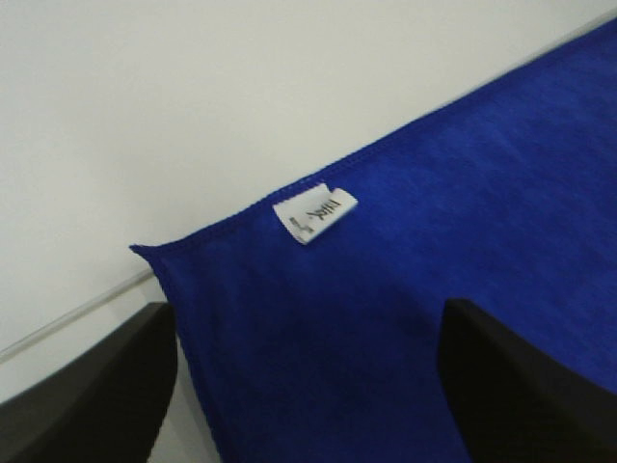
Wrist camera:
**Please report the distance between the lens and the spot at [155, 149]. Measure in cm. No need to be exact.**
22 centimeters

**What's nearer the camera in this picture, the spot at [84, 139] or the spot at [317, 404]?**
the spot at [317, 404]

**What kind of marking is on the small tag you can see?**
Dark printed lettering

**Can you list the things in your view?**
I see a blue cloth with a small white tag on a pale surface, and two dark, blurry gripper tips at the bottom edge.

**Which of the spot at [471, 170] and the spot at [501, 306] is the camera farther from?**
the spot at [471, 170]

**If I'm looking through this camera, how far away is the cloth at [435, 251] (cm)? No need to be exact.**
20 centimeters

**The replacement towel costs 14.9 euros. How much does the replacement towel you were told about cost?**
14.9 euros

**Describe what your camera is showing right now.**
A dark blue cloth with a small white tag along its edge lies on a pale surface, with two blurry dark gripper tips in the foreground.

